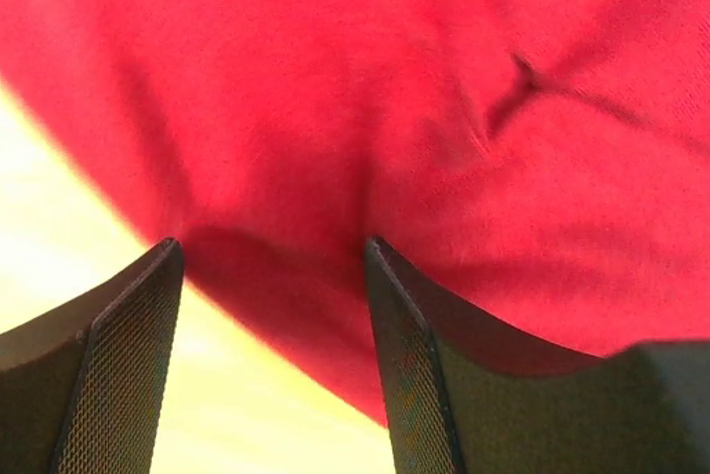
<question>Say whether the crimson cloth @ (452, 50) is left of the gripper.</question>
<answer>no</answer>
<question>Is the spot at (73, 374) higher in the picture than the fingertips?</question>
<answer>no</answer>
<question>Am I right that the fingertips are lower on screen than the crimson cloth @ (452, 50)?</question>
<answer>yes</answer>
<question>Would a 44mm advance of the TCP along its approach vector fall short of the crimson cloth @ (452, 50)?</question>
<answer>no</answer>
